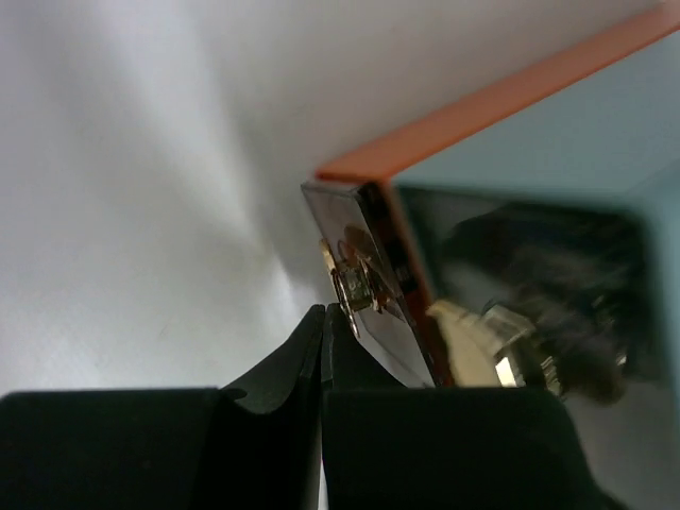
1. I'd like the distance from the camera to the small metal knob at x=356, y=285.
15.9 cm
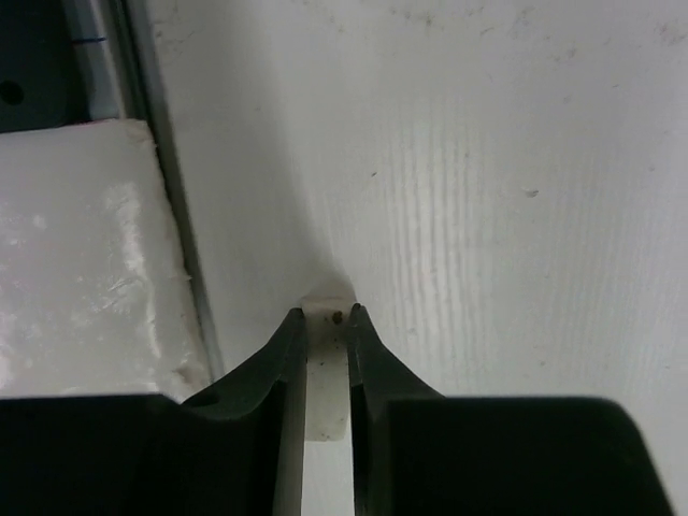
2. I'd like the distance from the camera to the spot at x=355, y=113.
13.1 cm
